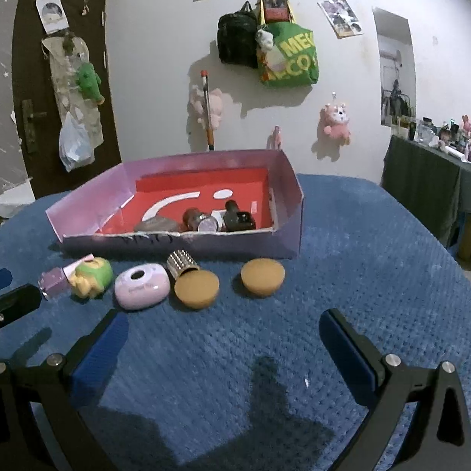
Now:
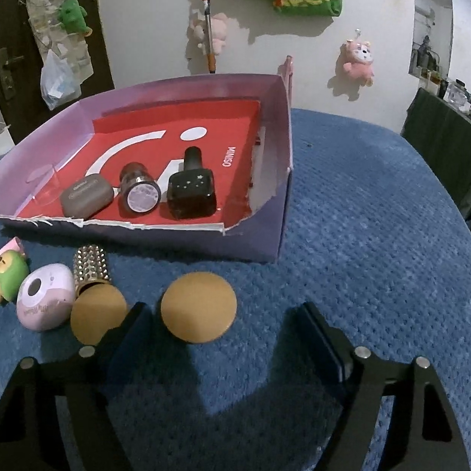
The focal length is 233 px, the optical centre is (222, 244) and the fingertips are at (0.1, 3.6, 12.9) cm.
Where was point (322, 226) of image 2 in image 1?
[321, 239]
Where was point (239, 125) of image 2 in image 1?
[255, 187]
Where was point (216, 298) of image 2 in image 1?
[273, 268]
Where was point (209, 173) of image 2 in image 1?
[248, 213]
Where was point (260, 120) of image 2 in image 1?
[268, 183]
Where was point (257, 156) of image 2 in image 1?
[272, 206]
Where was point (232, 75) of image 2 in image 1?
[242, 150]
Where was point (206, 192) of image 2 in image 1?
[250, 223]
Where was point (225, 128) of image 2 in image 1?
[246, 189]
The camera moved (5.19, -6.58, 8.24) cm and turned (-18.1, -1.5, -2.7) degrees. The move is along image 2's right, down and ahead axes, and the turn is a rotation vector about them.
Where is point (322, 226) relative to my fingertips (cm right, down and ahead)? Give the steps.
Match in image 1: (321, 239)
Lens distortion: small
Without the rotation = (321, 239) rotated by (18.1, 1.5, 2.7) degrees = (336, 167)
Shift in y = 167 - 226 = -59 px
Pixels from centre = 167 - 244 = -77 px
Depth = (focal length · move down - pixels from centre · move ahead) / shift = (233 · (-6.58) - (-77) · 8.24) / (-59) = (-1533.14 - (-634.48)) / (-59) = -898.66 / (-59) = 15.2 cm
Right of the camera ≈ 7.0 cm
Down from the camera ≈ -1.2 cm
Offset = (right, down, depth) - fingertips = (7.0, -1.2, 15.2) - (0.1, 3.6, 12.9) = (6.9, -4.8, 2.3) cm
Is that point where the fingertips would close? no
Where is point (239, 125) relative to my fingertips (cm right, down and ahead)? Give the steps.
Match in image 1: (255, 187)
Lens distortion: noticeable, but triangulation still works here
Without the rotation = (255, 187) rotated by (18.1, 1.5, 2.7) degrees = (271, 101)
Shift in x = 271 - 239 = 32 px
Pixels from centre = 271 - 222 = 49 px
Depth = (focal length · move right - pixels from centre · move ahead) / shift = (233 · 5.19 - 49 · 8.24) / 32 = (1209.27 - 403.76) / 32 = 805.51 / 32 = 25.2 cm
Right of the camera ≈ 2.0 cm
Down from the camera ≈ -14.2 cm
Offset = (right, down, depth) - fingertips = (2.0, -14.2, 25.2) - (0.1, 3.6, 12.9) = (1.9, -17.8, 12.3) cm
Is that point where the fingertips would close? no
